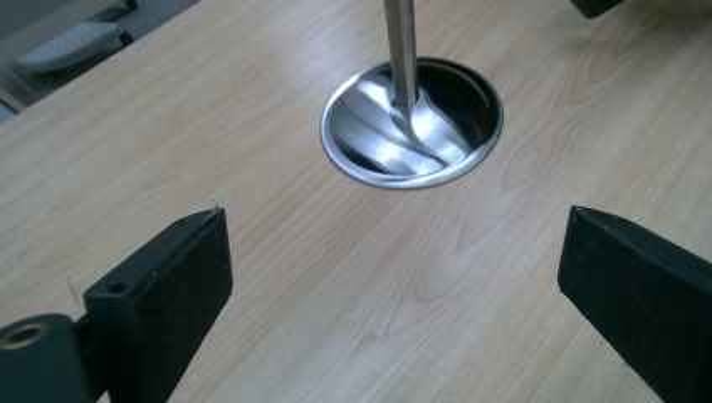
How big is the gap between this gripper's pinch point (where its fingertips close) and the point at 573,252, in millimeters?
50

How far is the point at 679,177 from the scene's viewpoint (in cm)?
23.2

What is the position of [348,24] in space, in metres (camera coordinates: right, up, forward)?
(-0.009, 0.192, 0.394)

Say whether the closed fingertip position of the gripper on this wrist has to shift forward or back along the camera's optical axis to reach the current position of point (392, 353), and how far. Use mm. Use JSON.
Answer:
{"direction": "forward", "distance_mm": 93}

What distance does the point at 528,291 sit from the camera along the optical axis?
0.210 metres

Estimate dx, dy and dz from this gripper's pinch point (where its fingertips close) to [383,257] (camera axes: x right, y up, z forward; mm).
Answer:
(8, -29, 125)

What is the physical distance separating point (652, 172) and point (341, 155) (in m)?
0.212

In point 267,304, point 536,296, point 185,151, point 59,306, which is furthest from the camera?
point 185,151

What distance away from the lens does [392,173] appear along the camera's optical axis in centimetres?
26.9

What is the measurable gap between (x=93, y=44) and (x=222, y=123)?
1.762 metres

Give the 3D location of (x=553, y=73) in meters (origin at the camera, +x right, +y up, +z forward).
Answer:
(0.164, 0.108, 0.302)

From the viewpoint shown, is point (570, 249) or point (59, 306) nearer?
point (570, 249)

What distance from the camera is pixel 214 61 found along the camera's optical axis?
15.78 inches

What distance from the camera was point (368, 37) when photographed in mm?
373

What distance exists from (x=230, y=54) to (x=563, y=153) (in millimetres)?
345

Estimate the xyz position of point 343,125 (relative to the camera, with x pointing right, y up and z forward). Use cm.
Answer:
(-1.1, 6.4, 30.2)

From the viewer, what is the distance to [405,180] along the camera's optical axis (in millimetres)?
264

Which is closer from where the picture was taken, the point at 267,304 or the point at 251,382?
the point at 251,382

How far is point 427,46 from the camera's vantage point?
0.351 metres

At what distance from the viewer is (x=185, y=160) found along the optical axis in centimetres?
32.3

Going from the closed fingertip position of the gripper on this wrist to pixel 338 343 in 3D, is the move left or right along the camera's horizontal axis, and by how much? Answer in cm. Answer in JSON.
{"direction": "left", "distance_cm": 2.0}

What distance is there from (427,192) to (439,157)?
0.031 metres

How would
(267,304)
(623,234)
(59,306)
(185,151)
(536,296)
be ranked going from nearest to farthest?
1. (623,234)
2. (536,296)
3. (267,304)
4. (59,306)
5. (185,151)

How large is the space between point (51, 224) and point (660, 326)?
40.0 centimetres

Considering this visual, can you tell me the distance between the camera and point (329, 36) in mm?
388

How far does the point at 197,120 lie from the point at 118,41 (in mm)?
1791

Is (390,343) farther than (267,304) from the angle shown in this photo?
No
